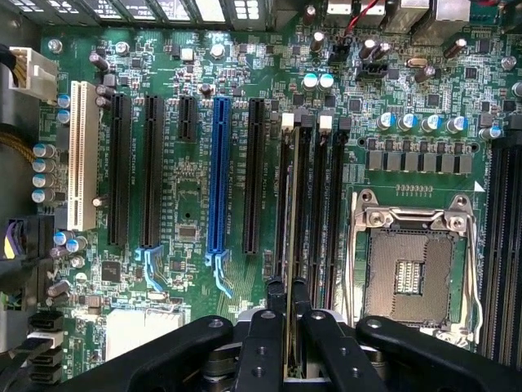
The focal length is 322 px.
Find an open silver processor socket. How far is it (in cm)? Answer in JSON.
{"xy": [412, 265], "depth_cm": 19.2}
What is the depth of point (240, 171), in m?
0.195
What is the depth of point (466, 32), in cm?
18.7
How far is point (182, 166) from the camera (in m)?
0.197
